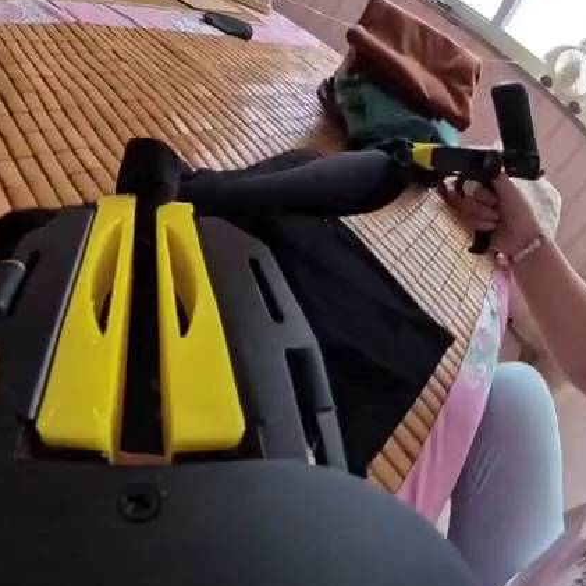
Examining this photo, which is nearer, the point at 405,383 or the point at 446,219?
the point at 405,383

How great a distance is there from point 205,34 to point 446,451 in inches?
41.00

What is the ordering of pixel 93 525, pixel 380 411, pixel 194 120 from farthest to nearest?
pixel 194 120 → pixel 380 411 → pixel 93 525

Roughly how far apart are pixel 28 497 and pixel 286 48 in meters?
1.372

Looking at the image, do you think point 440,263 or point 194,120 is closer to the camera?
point 194,120

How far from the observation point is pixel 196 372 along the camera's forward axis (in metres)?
0.075

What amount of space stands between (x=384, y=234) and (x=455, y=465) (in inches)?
14.53

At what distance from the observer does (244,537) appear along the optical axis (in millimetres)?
52

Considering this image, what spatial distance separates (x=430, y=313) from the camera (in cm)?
60.4

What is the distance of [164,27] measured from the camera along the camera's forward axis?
777 millimetres

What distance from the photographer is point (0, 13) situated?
468mm

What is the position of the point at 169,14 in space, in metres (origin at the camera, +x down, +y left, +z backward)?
(-0.755, 0.296, -0.850)

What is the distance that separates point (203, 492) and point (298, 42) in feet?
5.067

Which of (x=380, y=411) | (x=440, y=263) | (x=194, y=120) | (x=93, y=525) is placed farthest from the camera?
(x=440, y=263)

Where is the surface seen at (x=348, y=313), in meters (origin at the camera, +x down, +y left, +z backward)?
(0.026, -0.067, -0.483)

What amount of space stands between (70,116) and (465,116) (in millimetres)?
755

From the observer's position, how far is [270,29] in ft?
3.990

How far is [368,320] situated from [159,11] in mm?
955

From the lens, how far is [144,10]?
790mm

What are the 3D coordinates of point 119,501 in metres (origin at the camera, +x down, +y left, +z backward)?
(0.032, 0.022, -0.051)

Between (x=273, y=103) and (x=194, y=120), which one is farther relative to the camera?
(x=273, y=103)

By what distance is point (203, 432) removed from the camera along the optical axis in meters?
0.068

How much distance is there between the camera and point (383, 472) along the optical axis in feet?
1.307
